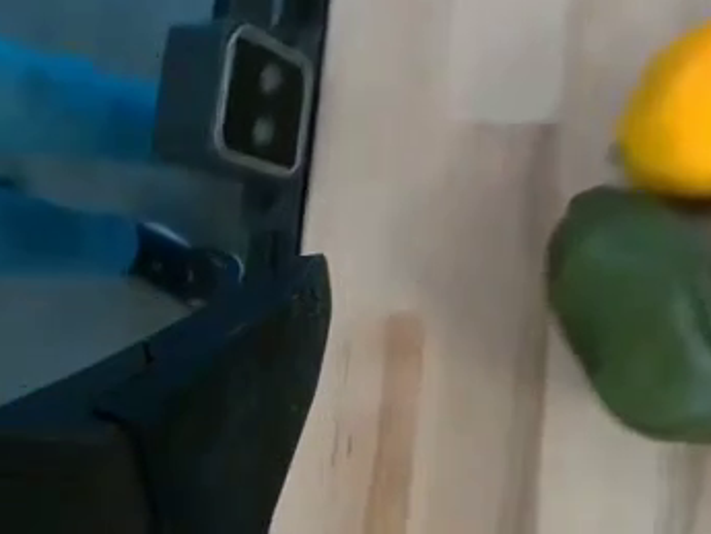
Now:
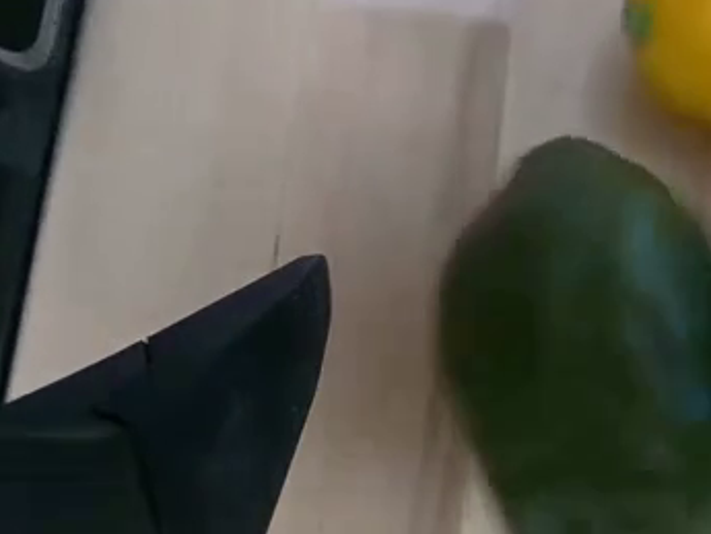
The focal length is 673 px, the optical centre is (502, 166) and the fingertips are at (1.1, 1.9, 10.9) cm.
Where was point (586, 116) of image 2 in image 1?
[610, 173]
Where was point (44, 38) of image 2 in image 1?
[297, 159]
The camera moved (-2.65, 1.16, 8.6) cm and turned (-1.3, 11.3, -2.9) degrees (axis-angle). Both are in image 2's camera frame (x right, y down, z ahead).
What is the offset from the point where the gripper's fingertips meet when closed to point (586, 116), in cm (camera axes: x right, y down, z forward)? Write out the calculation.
In image 1: (610, 173)
Lens distortion: small
With the camera's turn undone = (610, 173) rotated by (1.3, -11.3, 2.9) degrees = (476, 160)
Parallax in x = 476 − 586 = -110 px
Pixels from centre = 476 − 502 = -26 px
Depth = (focal length × move right − pixels from centre × move ahead) ÷ parallax = (673 × (-2.65) − (-26) × 8.6) ÷ (-110) = (-1783.45 − (-223.6)) ÷ (-110) = -1559.85 ÷ (-110) = 14.2 cm
Right of the camera = (x − centre x) × depth ÷ focal length = (586 − 502) × 14.2 ÷ 673 = 1.8 cm
Down from the camera = (y − centre y) × depth ÷ focal length = (116 − 166) × 14.2 ÷ 673 = -1.1 cm
From the fingertips = (right, down, depth) − fingertips = (1.8, -1.1, 14.2) − (1.1, 1.9, 10.9) = (0.7, -3.0, 3.3) cm
Between the fingers? no
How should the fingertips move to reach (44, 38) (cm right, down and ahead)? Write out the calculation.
In image 1: (297, 159)
Lens distortion: small
With the camera's turn undone = (297, 159) rotated by (1.3, -11.3, 2.9) degrees = (141, 128)
Parallax in x = 141 − 44 = 97 px
Pixels from centre = 141 − 502 = -361 px
Depth = (focal length × move right − pixels from centre × move ahead) ÷ parallax = (673 × (-2.65) − (-361) × 8.6) ÷ 97 = (-1783.45 − (-3104.6)) ÷ 97 = 1321.15 ÷ 97 = 13.6 cm
Right of the camera = (x − centre x) × depth ÷ focal length = (44 − 502) × 13.6 ÷ 673 = -9.3 cm
Down from the camera = (y − centre y) × depth ÷ focal length = (38 − 166) × 13.6 ÷ 673 = -2.6 cm
From the fingertips = (right, down, depth) − fingertips = (-9.3, -2.6, 13.6) − (1.1, 1.9, 10.9) = (-10.4, -4.5, 2.7) cm
Between the fingers? no
